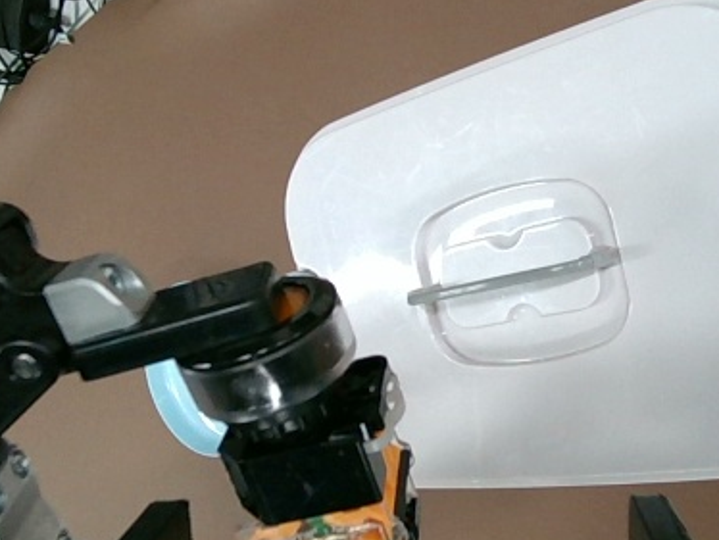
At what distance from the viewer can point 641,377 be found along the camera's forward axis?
0.36m

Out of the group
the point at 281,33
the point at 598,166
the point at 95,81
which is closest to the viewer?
the point at 598,166

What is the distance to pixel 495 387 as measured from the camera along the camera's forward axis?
420 millimetres

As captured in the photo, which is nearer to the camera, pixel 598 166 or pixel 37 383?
pixel 37 383

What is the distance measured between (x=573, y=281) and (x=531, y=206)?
0.05m

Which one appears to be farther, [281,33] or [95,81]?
[95,81]

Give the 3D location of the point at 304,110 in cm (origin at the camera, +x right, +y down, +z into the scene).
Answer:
(-4.8, -14.6, 68.5)

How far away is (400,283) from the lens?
457 millimetres

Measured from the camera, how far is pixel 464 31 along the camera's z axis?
0.57 m

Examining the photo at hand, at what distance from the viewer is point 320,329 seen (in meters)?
0.15

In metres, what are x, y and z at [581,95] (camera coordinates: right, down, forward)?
(0.112, -0.089, 0.363)

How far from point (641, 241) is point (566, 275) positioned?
4.5cm

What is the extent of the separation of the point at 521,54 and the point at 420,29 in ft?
0.75

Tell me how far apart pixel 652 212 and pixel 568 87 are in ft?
0.26

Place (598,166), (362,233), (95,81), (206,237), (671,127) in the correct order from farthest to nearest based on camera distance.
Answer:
1. (95,81)
2. (206,237)
3. (362,233)
4. (598,166)
5. (671,127)

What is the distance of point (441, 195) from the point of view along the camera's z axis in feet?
1.41

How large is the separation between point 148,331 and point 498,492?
51.2 centimetres

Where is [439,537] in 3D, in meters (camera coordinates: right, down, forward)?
(0.070, 0.231, 0.648)

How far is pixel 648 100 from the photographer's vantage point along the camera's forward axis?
0.34 metres

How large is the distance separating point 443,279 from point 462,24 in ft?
0.79

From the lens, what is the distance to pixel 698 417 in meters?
0.34

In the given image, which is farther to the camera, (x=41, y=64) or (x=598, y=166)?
(x=41, y=64)

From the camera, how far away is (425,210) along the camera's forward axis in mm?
439
